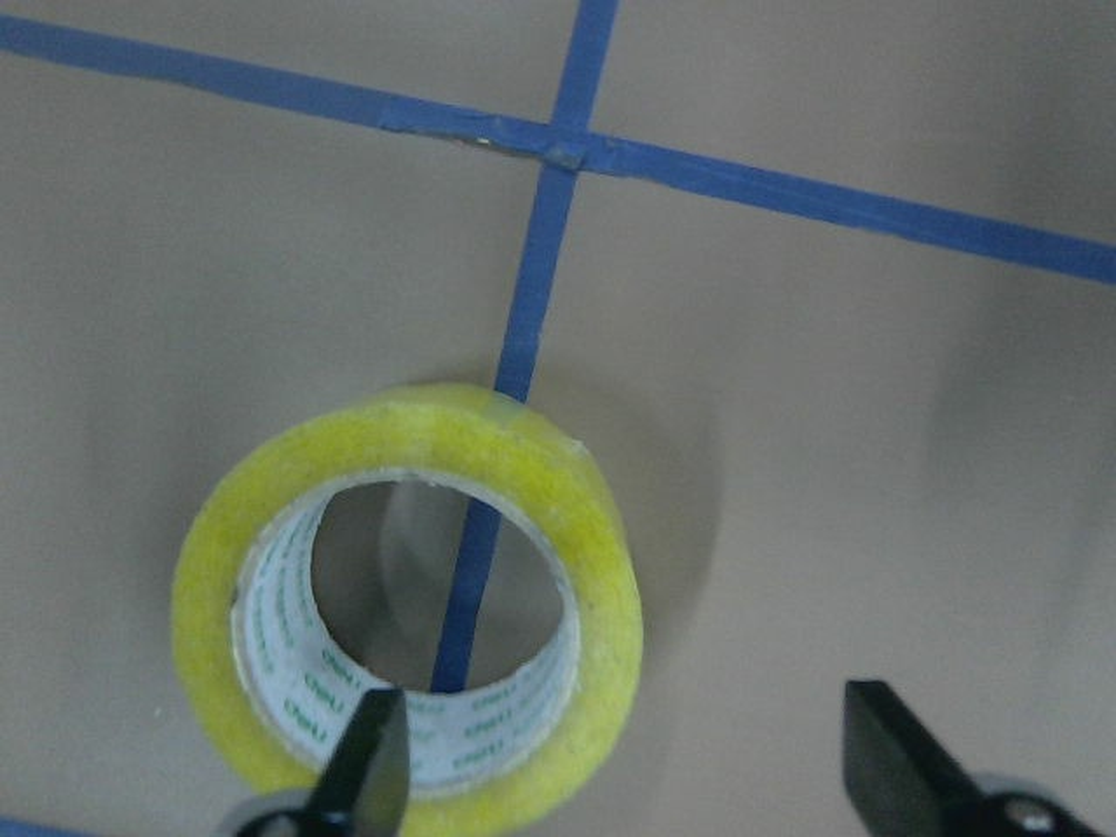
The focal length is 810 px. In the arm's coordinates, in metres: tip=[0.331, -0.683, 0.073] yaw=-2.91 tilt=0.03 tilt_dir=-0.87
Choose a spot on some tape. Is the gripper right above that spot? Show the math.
Tape: pixel (506, 748)
Spot straight below the gripper: (616, 662)
Offset right in the image ≈ -0.027 m
Offset up in the image ≈ -0.024 m
Image right, in the arm's axes = (cos(yaw), sin(yaw)) = (cos(-2.91), sin(-2.91)) = (-0.973, -0.230)
Image up, in the arm's axes = (-sin(yaw), cos(yaw)) = (0.230, -0.973)
Move = offset right × image right + offset up × image up = -0.027 × (-0.973, -0.230) + (-0.024) × (0.230, -0.973) = (0.021, 0.030) m
New position = tip + move = (0.331, -0.683) + (0.021, 0.030) = (0.352, -0.653) m
Distance to move = √(0.021² + 0.030²) = 0.037 m
Lined up (within 0.02 m)? 0.037 ≥ 0.02, so no
